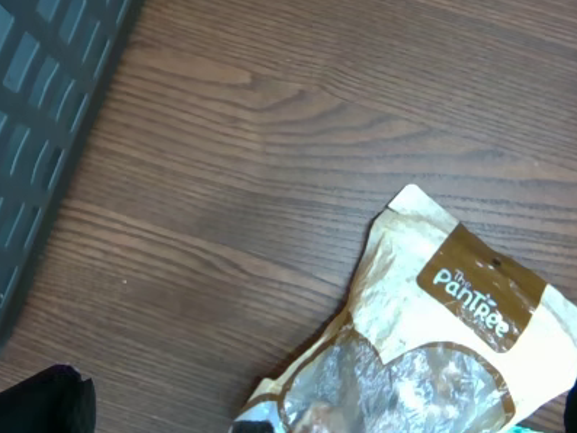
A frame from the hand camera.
Measured from the camera, the closer of the point at [31, 425] and the point at [278, 314] is the point at [31, 425].
Straight-line distance, the point at [503, 307] to the point at [358, 272]: four inches.
The z-distance from the camera to the point at [358, 272] is twelve inches.
The distance between the camera and the point at [503, 307] comes out to eleven inches.
The range from the camera to the point at [310, 29] is fourteen inches.
The point at [310, 29] and the point at [31, 425] sit about thirteen inches from each other.
The distance from the camera to the point at [268, 98] is thirteen inches.
The estimated depth of the point at [519, 150] from the camera is thirteen inches.
